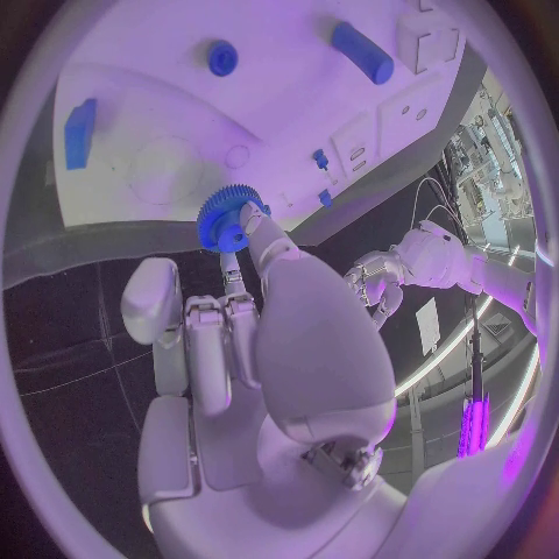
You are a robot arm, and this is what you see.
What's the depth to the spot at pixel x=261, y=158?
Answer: I'd estimate 14.2 cm.
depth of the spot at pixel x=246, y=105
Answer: About 7.6 cm from the camera.
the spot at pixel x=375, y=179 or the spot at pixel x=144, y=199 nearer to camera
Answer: The spot at pixel x=144, y=199 is closest.
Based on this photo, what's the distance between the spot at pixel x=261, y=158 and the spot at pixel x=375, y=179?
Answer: 32.4 cm
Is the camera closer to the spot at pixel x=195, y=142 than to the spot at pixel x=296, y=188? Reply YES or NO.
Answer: YES
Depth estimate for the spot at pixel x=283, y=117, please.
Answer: Approximately 9.4 cm.
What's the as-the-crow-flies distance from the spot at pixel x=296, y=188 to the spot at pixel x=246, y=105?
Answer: Close to 15.7 cm.
